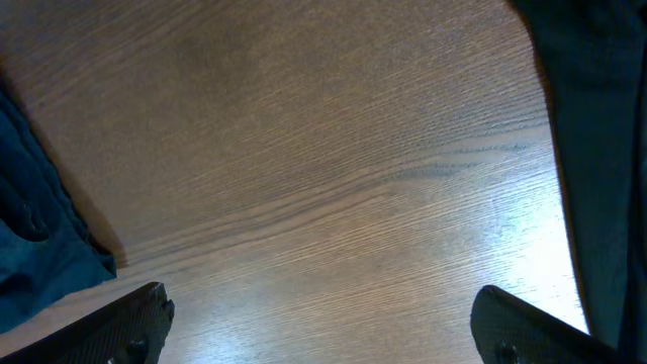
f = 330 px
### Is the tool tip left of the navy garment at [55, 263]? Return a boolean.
false

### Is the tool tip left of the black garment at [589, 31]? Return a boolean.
true

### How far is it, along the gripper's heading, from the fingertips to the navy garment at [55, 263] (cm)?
approximately 18.2 cm

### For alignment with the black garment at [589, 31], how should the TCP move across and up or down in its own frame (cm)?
right 16.2 cm / up 7.1 cm

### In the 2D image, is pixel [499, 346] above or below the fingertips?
below

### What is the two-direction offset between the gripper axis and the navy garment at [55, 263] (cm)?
left 26.1 cm / down 13.4 cm

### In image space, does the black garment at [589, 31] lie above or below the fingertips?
above

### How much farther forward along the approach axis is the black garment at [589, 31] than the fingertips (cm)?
approximately 14.5 cm

